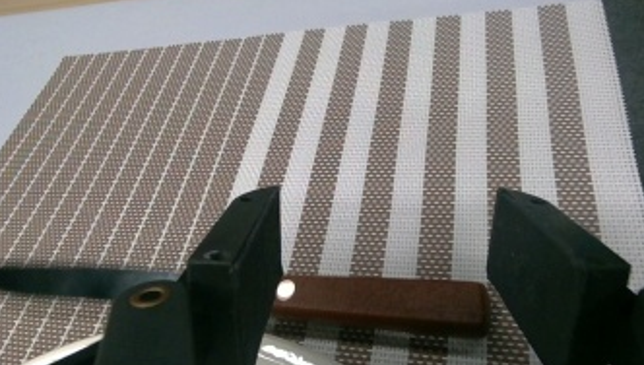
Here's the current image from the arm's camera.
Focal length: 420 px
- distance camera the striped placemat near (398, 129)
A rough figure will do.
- The striped placemat near (398, 129) sits about 17 centimetres away.
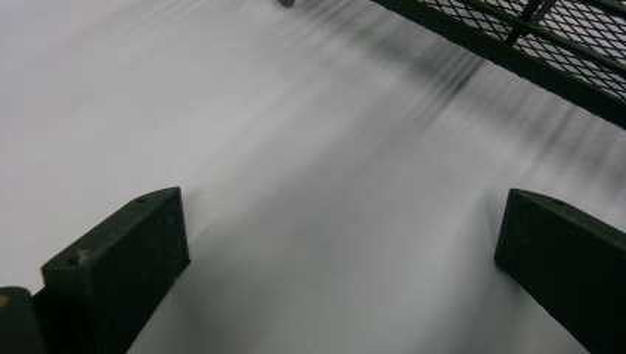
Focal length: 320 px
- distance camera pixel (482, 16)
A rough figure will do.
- Pixel (482, 16) sits about 10 centimetres away.
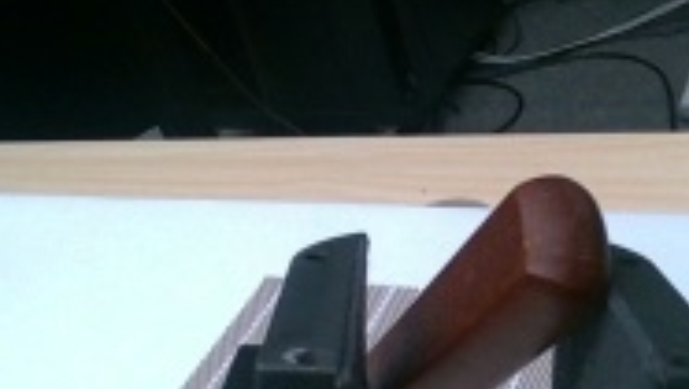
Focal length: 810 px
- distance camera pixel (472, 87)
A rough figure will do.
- Pixel (472, 87) sits about 196 centimetres away.
